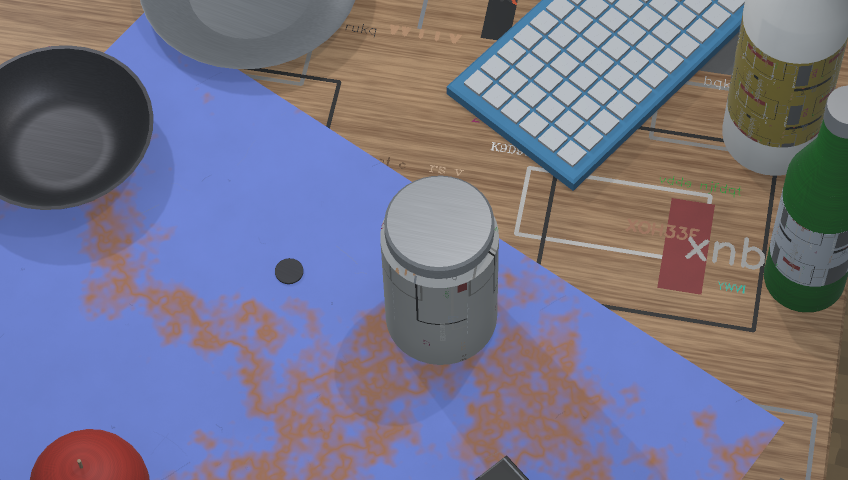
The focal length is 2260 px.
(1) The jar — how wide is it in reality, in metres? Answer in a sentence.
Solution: In reality, the jar is 0.08m wide.
